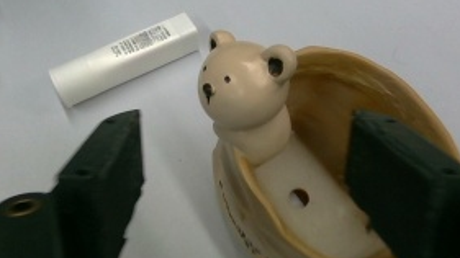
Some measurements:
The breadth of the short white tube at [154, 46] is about 1 inch.
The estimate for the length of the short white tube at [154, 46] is 3 inches.
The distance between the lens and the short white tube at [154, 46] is 8 inches.
